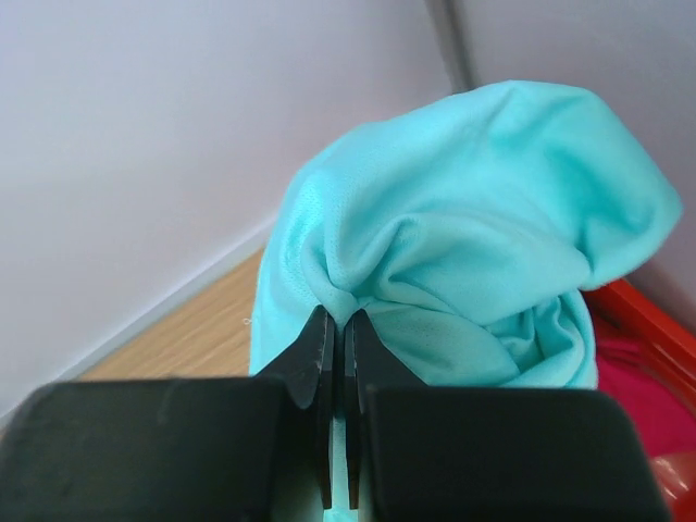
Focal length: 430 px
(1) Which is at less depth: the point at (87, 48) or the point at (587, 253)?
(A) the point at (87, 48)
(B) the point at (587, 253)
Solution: B
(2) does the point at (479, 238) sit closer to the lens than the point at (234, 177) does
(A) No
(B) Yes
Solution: B
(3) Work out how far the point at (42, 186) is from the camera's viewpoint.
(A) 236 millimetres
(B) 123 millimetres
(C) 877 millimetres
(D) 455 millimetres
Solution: D
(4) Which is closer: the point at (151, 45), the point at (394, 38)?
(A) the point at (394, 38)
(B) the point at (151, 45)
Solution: B
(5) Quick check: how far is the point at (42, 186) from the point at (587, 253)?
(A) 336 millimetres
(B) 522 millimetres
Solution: B
